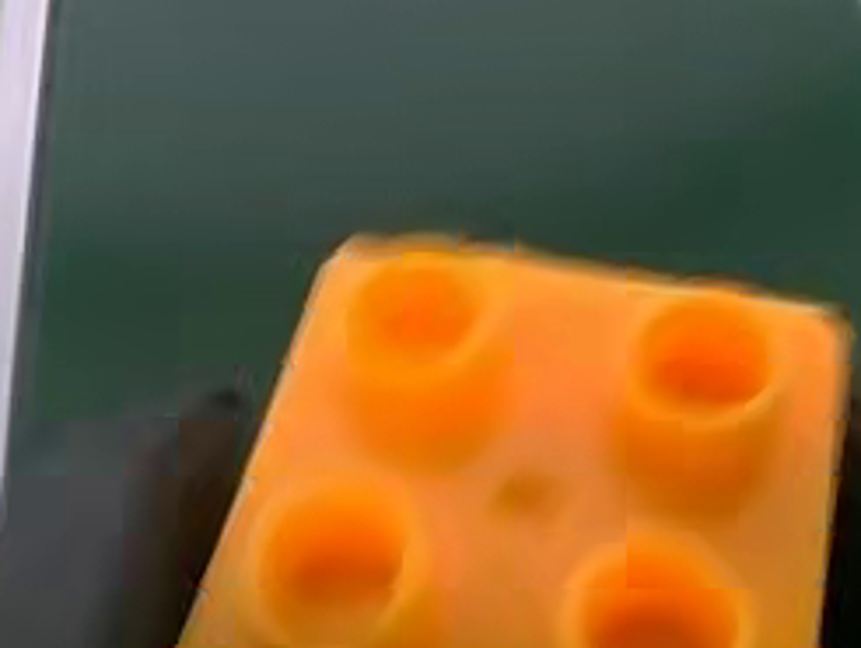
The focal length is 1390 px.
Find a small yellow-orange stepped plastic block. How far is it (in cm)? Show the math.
Pixel: (509, 614)
Edges: (223, 538), (818, 631)
Size in pixels = √((818 − 223)² + (631 − 538)²) = 602 px
Physical size ≈ 3.3 cm
Distance = focal length × physical size / size in pixels = 1390 × 3.3 / 602 = 7.6 cm
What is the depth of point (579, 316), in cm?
8.5
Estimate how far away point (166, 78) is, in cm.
12.9
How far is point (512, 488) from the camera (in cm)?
7.8
